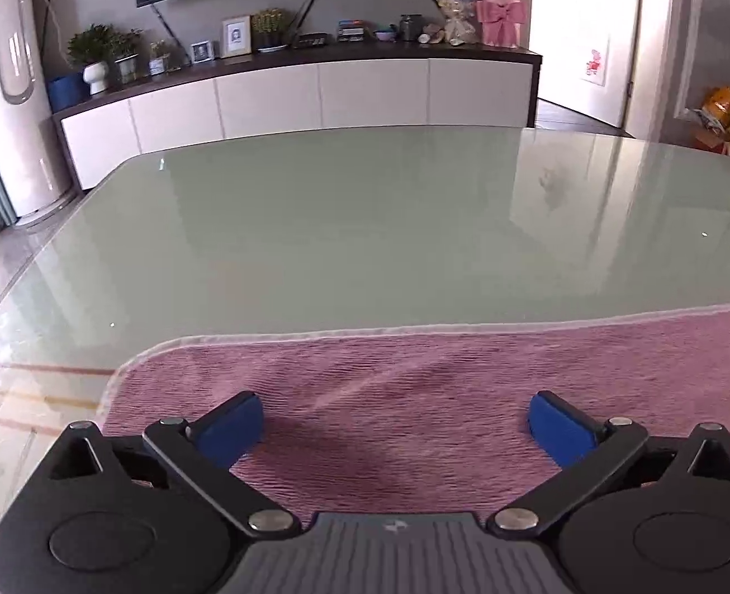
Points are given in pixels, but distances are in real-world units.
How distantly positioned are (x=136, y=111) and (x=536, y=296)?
163.3 cm

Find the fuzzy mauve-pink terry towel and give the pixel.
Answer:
(447,405)

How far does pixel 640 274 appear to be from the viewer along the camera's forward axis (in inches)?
8.08

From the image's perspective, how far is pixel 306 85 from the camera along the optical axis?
4.222 feet

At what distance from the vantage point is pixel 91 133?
52.98 inches

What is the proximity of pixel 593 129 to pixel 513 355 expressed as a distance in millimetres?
2318

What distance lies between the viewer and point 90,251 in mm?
264

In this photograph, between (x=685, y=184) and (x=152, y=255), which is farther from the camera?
(x=685, y=184)

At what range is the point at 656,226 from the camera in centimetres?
24.5

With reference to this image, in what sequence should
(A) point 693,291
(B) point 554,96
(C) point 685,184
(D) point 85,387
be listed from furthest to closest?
(B) point 554,96 → (C) point 685,184 → (A) point 693,291 → (D) point 85,387

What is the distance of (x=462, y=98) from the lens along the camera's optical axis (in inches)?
51.31

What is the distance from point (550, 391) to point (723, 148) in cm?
220.7

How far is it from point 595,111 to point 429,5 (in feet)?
4.01

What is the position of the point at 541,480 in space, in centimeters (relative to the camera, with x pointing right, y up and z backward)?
(5.8, -6.1, -12.1)

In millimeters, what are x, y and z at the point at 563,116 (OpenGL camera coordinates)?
(1127, 1049, -2061)

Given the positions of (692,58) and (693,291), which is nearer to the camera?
(693,291)

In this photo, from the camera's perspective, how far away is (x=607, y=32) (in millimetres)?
1634

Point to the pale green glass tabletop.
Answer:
[363, 226]

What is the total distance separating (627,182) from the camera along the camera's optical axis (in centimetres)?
30.3
